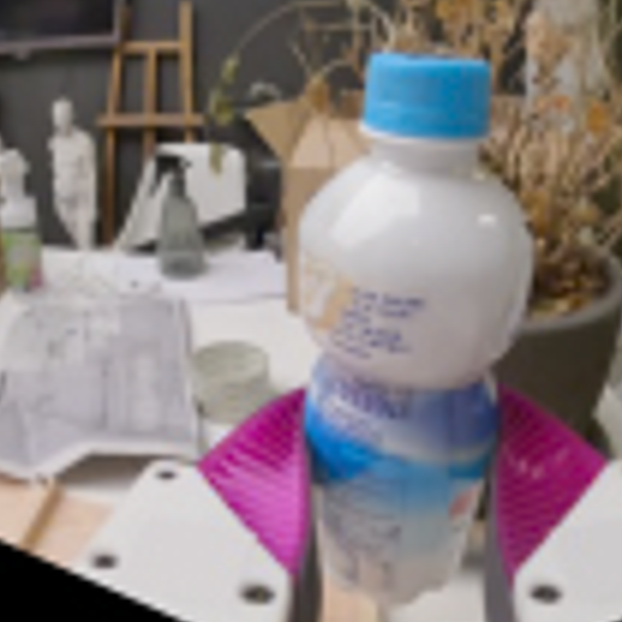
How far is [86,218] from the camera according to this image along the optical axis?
2.25 meters

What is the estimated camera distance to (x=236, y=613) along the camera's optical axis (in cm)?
7.1

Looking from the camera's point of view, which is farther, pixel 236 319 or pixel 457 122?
pixel 236 319

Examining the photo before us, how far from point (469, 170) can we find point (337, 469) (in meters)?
0.08

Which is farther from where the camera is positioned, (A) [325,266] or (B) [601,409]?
(B) [601,409]

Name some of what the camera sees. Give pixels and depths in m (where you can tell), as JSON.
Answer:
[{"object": "light blue cap", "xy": [433, 98], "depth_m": 0.087}, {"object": "clear plastic water bottle", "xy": [409, 290]}]

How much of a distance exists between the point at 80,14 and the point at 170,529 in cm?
259.1

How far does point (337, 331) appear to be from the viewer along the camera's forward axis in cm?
10.6

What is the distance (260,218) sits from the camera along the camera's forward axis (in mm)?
1595

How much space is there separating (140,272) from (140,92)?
174.9cm

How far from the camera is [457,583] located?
0.34 metres

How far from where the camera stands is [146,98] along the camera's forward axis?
2216mm

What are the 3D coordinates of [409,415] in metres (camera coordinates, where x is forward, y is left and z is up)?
(0.115, -0.021, -0.024)

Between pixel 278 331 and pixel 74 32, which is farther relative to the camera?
pixel 74 32

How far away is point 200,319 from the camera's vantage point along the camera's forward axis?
0.75 meters

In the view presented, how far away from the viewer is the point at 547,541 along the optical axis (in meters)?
0.08

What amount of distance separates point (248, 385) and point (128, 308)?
307 mm

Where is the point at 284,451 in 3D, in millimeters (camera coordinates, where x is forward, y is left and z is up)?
(120, 7, -33)
